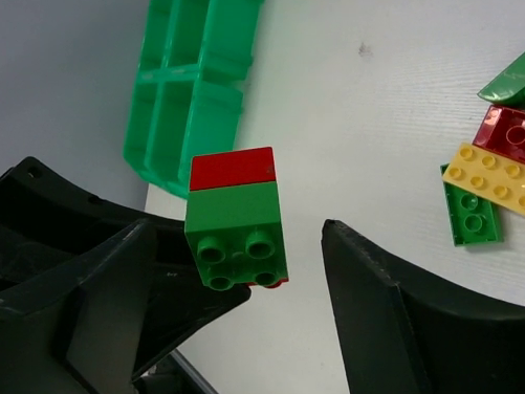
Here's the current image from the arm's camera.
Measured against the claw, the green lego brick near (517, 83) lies right.
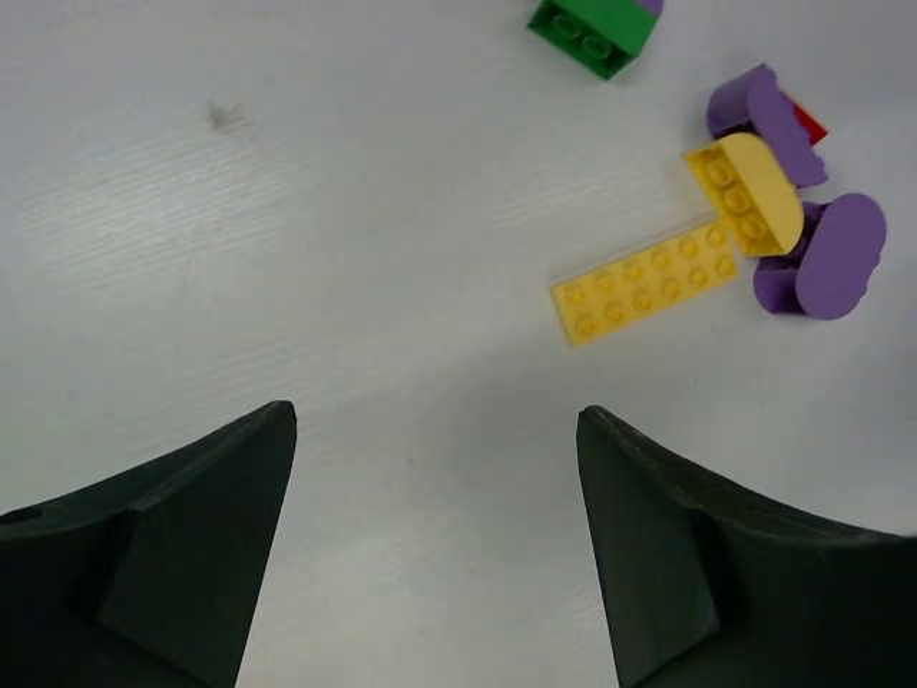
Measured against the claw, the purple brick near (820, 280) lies right.
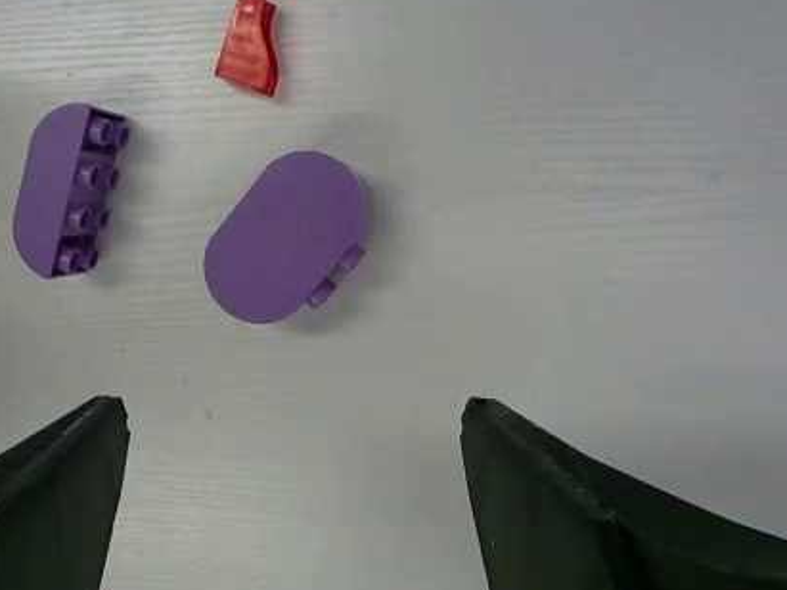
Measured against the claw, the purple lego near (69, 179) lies left.
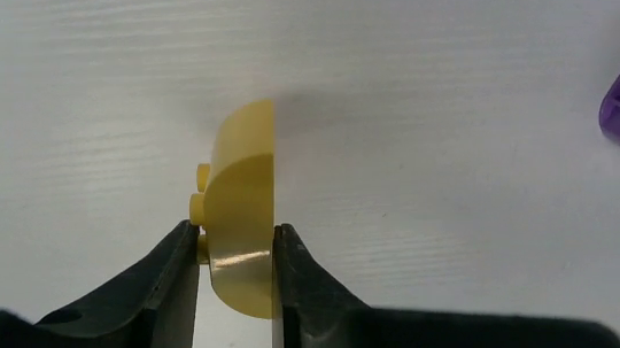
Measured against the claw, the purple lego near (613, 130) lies right.
